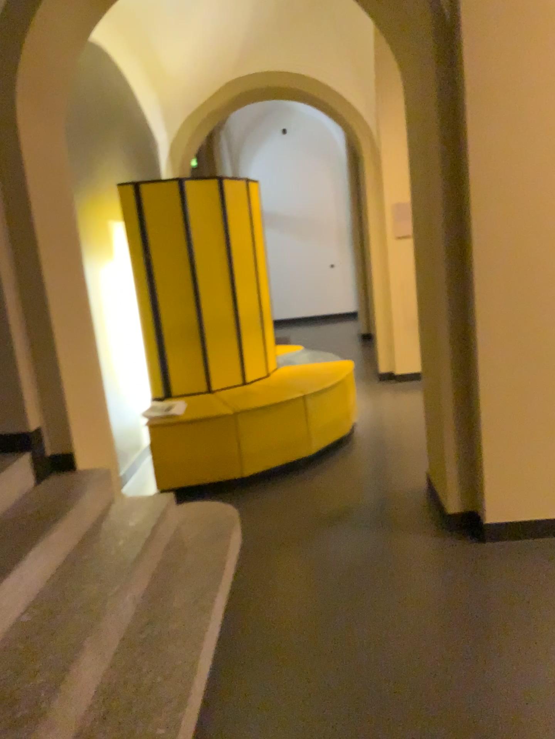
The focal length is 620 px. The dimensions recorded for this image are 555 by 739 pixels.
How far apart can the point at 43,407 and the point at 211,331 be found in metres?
1.53

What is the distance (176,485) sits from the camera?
3713 millimetres

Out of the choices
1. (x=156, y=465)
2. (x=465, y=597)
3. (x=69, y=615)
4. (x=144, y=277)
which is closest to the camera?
(x=69, y=615)

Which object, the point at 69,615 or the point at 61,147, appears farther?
the point at 61,147

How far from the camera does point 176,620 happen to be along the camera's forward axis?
225cm

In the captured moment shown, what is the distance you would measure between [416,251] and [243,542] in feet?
5.50

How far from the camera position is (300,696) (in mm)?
2020

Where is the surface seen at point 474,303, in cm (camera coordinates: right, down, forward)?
(86, -25, 272)

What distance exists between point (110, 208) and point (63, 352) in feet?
5.34

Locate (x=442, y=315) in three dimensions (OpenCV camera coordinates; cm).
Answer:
(75, -21, 283)

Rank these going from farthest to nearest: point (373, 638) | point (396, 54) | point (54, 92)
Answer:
1. point (54, 92)
2. point (396, 54)
3. point (373, 638)

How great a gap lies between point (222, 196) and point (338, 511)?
7.45ft

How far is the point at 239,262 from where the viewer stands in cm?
440

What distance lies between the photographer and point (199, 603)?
2.36 m

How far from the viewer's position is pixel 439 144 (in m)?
2.63

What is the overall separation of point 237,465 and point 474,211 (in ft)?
6.68

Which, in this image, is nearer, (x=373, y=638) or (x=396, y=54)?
(x=373, y=638)

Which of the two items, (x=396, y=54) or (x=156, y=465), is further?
(x=156, y=465)

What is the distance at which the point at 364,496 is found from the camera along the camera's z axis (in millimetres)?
3527

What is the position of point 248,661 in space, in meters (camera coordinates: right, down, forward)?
(-0.10, 1.07, 2.21)

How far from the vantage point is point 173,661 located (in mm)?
2035

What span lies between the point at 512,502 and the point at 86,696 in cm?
193

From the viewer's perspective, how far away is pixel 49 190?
10.1 ft
